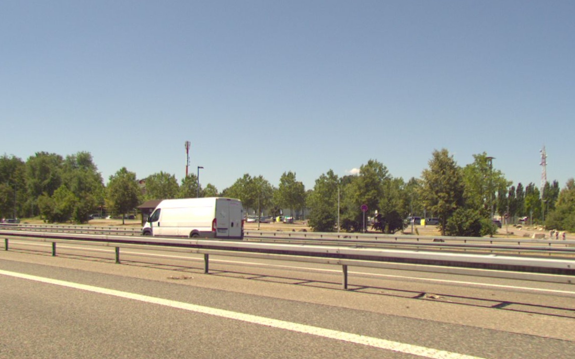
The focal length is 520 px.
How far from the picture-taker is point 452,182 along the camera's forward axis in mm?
45213

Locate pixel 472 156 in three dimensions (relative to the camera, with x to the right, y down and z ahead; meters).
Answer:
(18.68, -2.24, 52.83)

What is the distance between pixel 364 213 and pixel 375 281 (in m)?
42.1

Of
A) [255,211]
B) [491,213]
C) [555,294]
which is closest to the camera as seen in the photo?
[555,294]

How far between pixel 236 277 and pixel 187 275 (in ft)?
3.65

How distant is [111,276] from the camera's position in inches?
454

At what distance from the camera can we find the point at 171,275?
1166 cm

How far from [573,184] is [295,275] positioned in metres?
80.4

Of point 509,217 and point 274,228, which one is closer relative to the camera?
point 274,228

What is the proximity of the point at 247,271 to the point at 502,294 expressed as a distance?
19.8ft

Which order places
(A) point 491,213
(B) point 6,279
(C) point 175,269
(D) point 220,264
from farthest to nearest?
(A) point 491,213 > (D) point 220,264 > (C) point 175,269 > (B) point 6,279

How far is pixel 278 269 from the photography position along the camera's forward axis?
13.7 m

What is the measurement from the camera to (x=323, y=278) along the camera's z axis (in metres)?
11.5

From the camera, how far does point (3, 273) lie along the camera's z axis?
12.3 m

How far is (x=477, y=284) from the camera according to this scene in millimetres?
11127

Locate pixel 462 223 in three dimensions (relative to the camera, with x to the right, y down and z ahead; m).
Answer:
(14.89, 3.67, 44.28)

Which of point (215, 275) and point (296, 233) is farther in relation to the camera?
point (296, 233)

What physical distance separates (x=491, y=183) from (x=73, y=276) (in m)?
47.4

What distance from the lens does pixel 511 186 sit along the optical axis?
172 feet

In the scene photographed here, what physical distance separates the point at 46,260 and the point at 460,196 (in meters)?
37.5

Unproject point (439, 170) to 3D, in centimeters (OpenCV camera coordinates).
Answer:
(1355, -75, 4668)

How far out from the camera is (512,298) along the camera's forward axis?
869 centimetres
